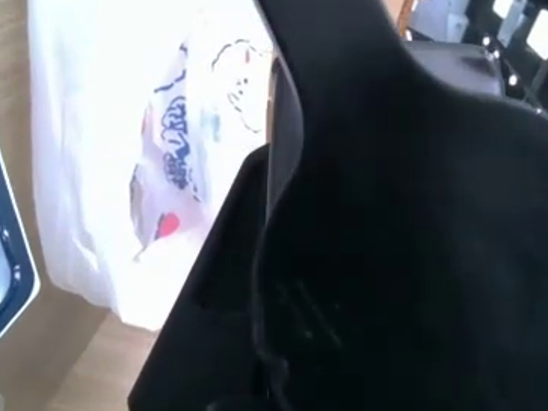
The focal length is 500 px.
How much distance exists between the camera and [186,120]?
430 mm

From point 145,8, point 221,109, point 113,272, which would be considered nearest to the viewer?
point 145,8

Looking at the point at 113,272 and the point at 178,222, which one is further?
the point at 178,222

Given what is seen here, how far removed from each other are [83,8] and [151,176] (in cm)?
22.2

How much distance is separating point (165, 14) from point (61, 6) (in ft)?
0.194

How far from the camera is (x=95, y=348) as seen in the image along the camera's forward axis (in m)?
0.538

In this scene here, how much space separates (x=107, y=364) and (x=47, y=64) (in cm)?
34.8

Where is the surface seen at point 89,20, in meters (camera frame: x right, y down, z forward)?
(-0.095, -0.096, 0.261)

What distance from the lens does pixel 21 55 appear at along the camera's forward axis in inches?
11.77

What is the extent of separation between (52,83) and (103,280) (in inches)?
4.93

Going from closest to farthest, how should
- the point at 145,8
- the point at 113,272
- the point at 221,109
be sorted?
the point at 145,8 < the point at 113,272 < the point at 221,109

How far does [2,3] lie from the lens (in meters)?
0.270

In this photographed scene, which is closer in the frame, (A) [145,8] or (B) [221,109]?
(A) [145,8]

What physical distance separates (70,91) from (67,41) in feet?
0.085

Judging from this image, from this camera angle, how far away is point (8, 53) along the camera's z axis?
0.945 ft

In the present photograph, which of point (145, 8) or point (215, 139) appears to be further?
point (215, 139)

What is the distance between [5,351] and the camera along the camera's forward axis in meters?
0.394

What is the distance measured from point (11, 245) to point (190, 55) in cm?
21.7

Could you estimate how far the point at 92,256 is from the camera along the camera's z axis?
317 mm

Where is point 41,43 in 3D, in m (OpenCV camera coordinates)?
(-0.125, -0.088, 0.275)

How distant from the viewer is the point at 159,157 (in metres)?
0.465

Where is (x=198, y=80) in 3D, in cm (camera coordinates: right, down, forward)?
(-6.1, -10.2, 40.6)

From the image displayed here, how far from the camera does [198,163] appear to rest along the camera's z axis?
458 millimetres
